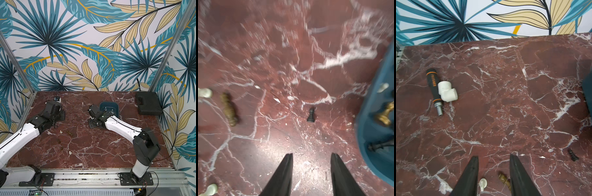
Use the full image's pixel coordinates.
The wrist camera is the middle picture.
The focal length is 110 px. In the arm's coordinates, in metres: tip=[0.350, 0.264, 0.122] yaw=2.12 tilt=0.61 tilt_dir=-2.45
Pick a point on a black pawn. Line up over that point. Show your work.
Black pawn: pixel (311, 115)
Going straight down, the gripper lands at: (317, 134)
Error right in the picture ≈ -0.012 m
Error up in the picture ≈ 0.033 m
Picture right, in the arm's axes = (cos(yaw), sin(yaw)) = (cos(2.12), sin(2.12)) = (-0.522, 0.853)
Picture up, in the arm's axes = (-sin(yaw), cos(yaw)) = (-0.853, -0.522)
Move = error right · picture right + error up · picture up = -0.012 · (-0.522, 0.853) + 0.033 · (-0.853, -0.522) = (-0.022, -0.027) m
Goal = tip + move = (0.350, 0.264) + (-0.022, -0.027) = (0.328, 0.237) m
Length of the move = √((-0.022)² + (-0.027)²) = 0.035 m
Lined up already (within 0.02 m)? 0.035 ≥ 0.02, so no
